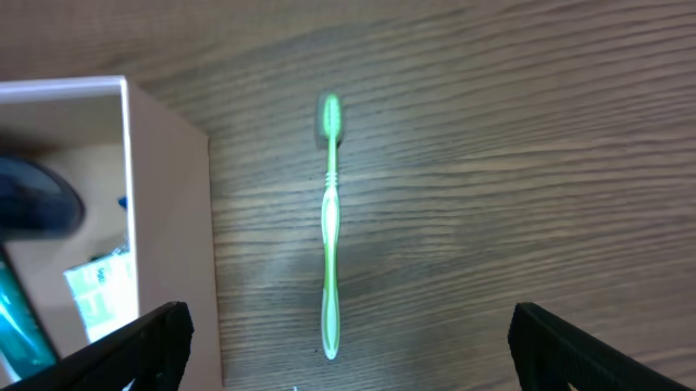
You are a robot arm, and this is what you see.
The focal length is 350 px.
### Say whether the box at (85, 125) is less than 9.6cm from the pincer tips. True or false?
False.

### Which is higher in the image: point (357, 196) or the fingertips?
Point (357, 196).

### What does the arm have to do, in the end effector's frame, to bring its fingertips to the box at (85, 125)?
Left 15.9cm; up 2.1cm; forward 13.9cm.

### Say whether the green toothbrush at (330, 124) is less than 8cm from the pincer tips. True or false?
False.

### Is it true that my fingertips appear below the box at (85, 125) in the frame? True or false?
True.

